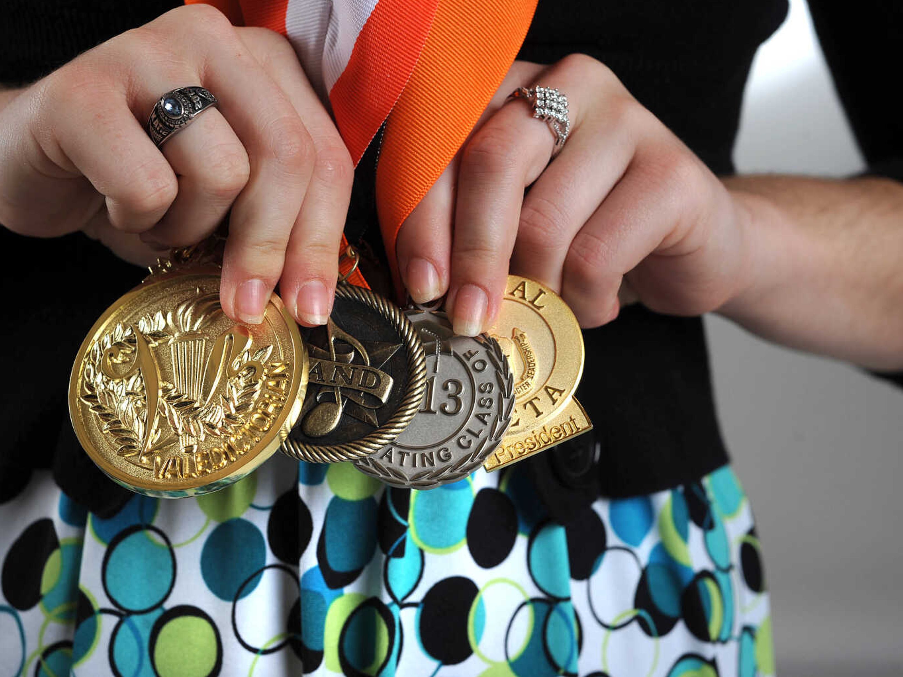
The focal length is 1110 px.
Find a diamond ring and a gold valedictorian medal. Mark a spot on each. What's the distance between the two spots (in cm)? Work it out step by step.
Diamond ring: pixel (548, 111), depth ≈ 30.8 cm
Gold valedictorian medal: pixel (185, 386), depth ≈ 29.7 cm
Offset in the image plane ≈ 12.4 cm
Depth offset = 30.8 - 29.7 = 1.1 cm
Straight-line distance = √(offset in the image plane² + depth offset²) = √(12.4² + 1.1²) = 12.4 cm
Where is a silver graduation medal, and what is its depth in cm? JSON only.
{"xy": [450, 408], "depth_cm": 31.3}
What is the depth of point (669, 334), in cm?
39.5
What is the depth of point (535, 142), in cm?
30.2
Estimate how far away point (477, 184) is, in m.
0.297
